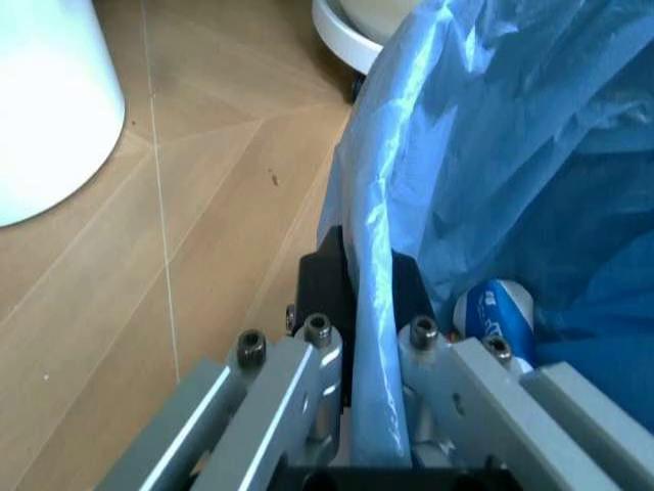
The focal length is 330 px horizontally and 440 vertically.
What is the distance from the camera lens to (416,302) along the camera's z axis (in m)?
0.10

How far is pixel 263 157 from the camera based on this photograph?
0.61 metres

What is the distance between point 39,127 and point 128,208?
0.446ft

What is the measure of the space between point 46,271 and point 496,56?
1.941 feet

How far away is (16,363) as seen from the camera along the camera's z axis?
0.42 metres

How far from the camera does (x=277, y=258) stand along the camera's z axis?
20.45 inches

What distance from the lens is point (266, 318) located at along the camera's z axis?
18.65 inches

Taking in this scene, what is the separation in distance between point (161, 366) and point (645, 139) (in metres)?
0.49

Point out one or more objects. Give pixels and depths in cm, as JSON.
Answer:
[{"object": "crinkly light-blue bag", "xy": [510, 154], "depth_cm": 18.8}]

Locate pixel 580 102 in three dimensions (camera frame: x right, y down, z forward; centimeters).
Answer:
(12.9, -5.4, 16.3)

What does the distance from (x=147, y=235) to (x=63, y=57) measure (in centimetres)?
21.1

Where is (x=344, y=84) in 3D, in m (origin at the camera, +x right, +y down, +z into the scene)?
(0.047, -0.265, 0.716)

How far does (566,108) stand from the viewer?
0.17m

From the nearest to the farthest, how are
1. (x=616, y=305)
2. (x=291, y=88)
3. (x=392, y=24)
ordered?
(x=616, y=305), (x=392, y=24), (x=291, y=88)

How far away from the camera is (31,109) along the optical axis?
440mm

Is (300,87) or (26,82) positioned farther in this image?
(300,87)

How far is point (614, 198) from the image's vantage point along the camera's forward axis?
0.18 metres

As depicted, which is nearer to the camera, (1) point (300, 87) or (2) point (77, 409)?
(2) point (77, 409)
